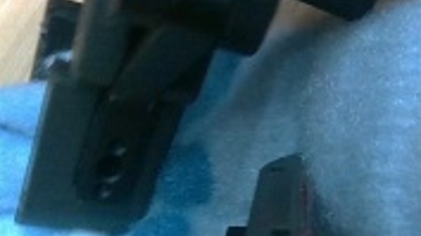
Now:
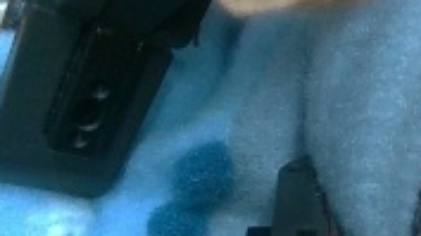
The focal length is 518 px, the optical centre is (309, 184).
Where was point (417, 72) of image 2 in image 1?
moved
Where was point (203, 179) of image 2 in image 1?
moved
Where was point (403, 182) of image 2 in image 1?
moved
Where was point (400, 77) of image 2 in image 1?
moved
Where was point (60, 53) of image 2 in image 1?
moved
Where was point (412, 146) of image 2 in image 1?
moved
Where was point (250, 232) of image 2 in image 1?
on the gripper
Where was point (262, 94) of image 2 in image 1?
moved
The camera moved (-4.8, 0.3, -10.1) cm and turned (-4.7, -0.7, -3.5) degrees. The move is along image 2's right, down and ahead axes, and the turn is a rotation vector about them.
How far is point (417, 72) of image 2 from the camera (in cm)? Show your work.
In image 1: it moved, so can't triangulate
Estimated depth ≈ 8.7 cm
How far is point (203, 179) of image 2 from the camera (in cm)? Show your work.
In image 1: it moved, so can't triangulate
Estimated depth ≈ 10.1 cm
